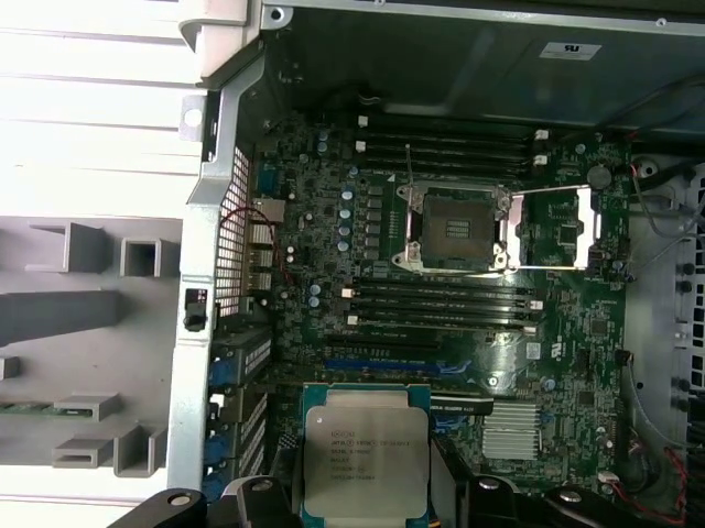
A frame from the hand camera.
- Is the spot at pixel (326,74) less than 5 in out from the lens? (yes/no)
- No
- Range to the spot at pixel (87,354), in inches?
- 14.2 in
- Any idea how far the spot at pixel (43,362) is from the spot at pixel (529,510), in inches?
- 15.6 in
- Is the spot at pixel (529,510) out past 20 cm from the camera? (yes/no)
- No
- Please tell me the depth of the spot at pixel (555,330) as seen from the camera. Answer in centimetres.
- 35.4 cm
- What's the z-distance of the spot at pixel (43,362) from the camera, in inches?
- 14.2 in
